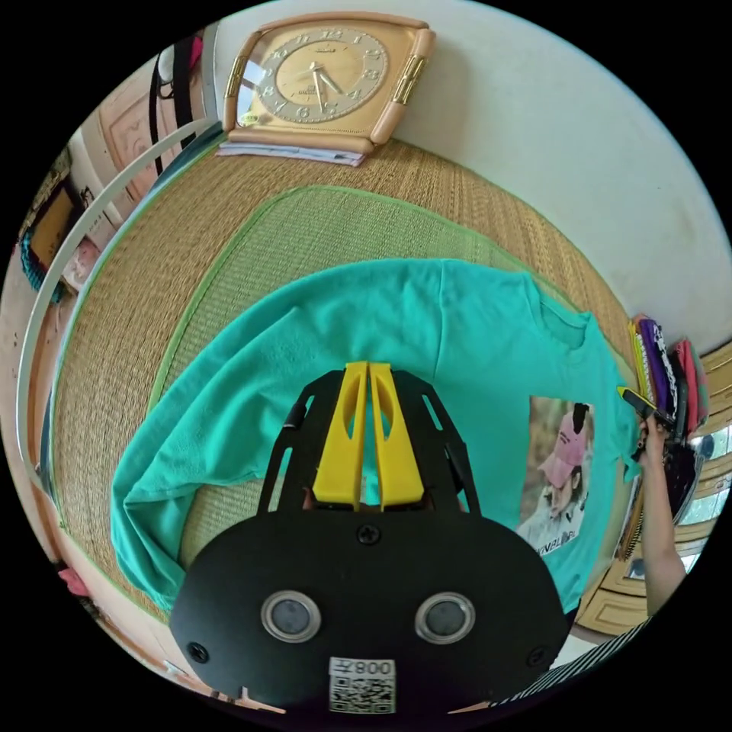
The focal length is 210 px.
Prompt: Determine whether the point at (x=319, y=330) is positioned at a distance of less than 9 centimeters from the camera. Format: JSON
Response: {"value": false}

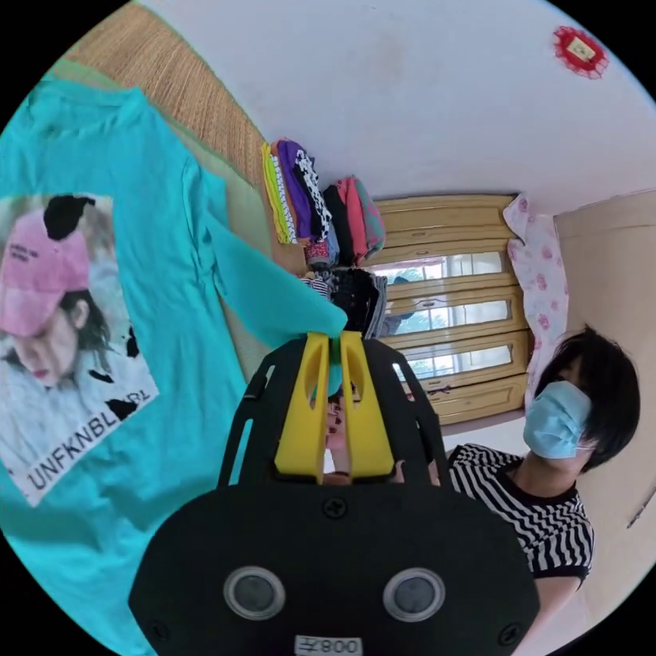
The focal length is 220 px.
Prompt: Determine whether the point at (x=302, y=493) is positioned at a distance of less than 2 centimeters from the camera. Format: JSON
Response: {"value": false}

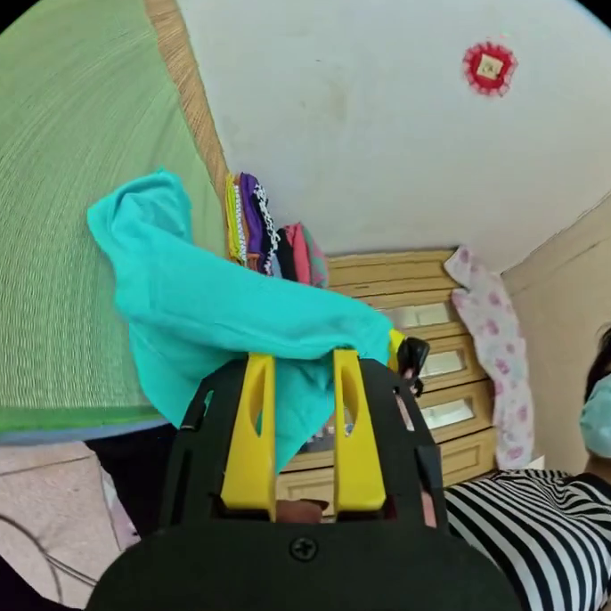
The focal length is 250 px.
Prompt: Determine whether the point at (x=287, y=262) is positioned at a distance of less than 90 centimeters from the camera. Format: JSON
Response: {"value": false}

